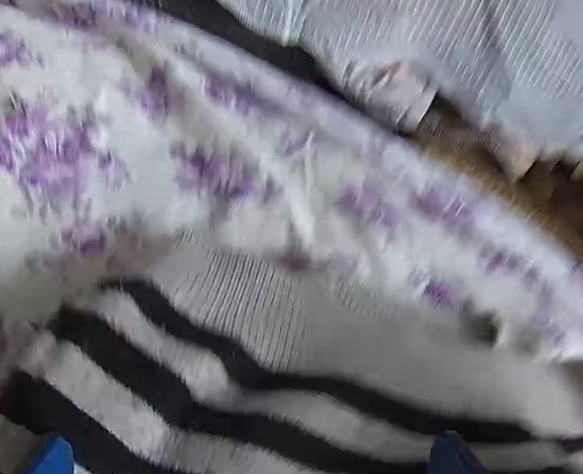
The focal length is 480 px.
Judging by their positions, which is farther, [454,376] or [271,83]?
[271,83]

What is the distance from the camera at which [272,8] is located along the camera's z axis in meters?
0.395

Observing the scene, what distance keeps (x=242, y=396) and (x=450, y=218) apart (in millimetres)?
215

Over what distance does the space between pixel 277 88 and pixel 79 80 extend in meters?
0.129

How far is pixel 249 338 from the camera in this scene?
18.5cm

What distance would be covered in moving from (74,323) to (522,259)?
0.300m

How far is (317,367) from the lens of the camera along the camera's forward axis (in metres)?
0.190

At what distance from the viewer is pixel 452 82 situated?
426 mm

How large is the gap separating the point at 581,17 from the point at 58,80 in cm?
44.2

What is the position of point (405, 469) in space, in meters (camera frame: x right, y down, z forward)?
(0.049, 0.093, 0.175)

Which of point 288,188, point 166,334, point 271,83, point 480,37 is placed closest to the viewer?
point 166,334

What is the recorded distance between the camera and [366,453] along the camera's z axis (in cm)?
17.3

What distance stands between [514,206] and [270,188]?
34.1 cm

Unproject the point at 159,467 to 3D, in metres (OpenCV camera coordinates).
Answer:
(-0.041, 0.071, 0.132)

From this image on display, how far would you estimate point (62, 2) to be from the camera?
30.2 centimetres

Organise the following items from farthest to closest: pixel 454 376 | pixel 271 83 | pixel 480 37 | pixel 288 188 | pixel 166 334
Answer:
1. pixel 480 37
2. pixel 271 83
3. pixel 288 188
4. pixel 454 376
5. pixel 166 334

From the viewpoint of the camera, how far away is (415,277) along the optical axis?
0.277m

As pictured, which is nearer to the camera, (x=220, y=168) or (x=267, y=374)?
(x=267, y=374)

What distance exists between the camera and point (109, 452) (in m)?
0.125

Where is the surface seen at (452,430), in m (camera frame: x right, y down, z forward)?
(0.078, 0.089, 0.204)

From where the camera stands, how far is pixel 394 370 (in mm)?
212

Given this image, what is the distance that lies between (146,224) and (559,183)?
0.487 m

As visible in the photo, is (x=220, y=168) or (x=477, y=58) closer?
(x=220, y=168)
